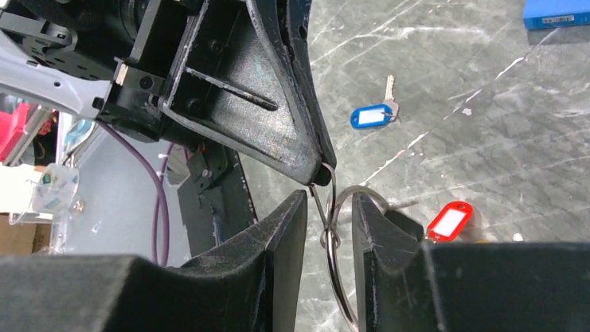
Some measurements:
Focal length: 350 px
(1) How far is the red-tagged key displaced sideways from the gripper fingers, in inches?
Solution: 3.3 inches right
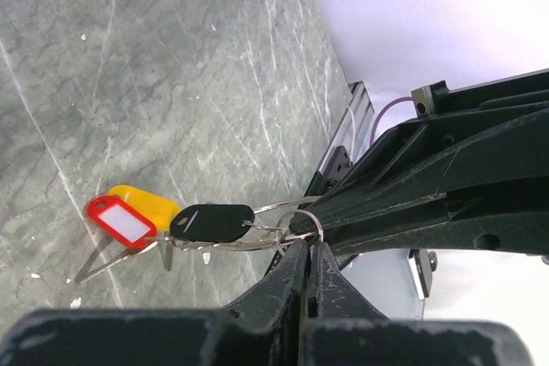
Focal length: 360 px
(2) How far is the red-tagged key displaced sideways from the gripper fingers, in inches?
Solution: 5.0 inches left
